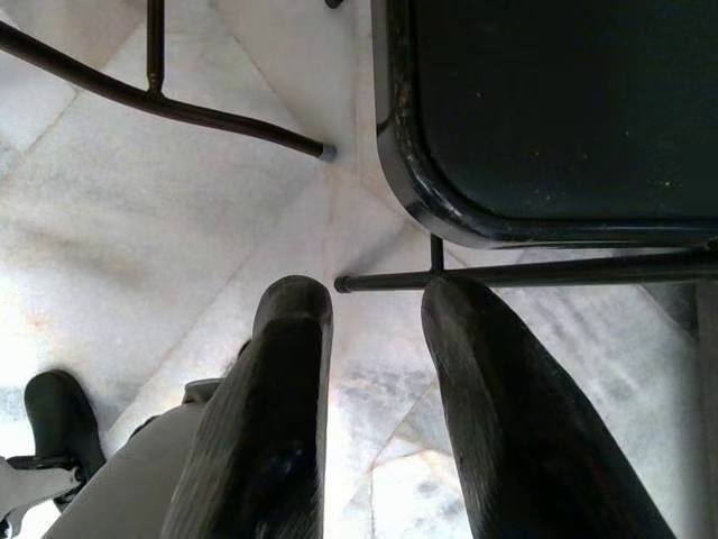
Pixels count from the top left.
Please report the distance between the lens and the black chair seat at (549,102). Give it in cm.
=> Approx. 24.8 centimetres.
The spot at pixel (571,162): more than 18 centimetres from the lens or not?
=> Yep.
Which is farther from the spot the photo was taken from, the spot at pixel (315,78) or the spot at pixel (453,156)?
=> The spot at pixel (315,78).
